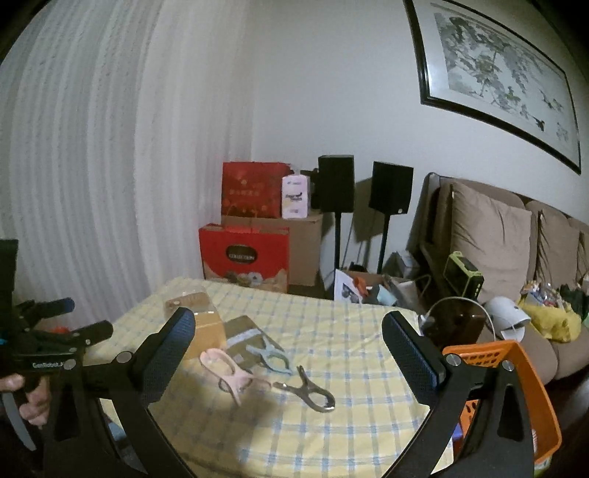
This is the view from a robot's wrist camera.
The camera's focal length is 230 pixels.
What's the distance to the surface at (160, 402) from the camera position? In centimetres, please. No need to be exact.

Approx. 21 centimetres.

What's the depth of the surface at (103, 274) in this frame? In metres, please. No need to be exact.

Approx. 0.45 metres.

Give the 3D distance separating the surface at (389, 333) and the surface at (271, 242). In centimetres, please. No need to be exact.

Approx. 66 centimetres.

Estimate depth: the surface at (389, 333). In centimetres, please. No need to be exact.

Approx. 9 centimetres.

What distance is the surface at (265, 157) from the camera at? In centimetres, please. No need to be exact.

Approx. 108 centimetres.

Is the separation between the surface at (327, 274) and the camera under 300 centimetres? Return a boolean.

True

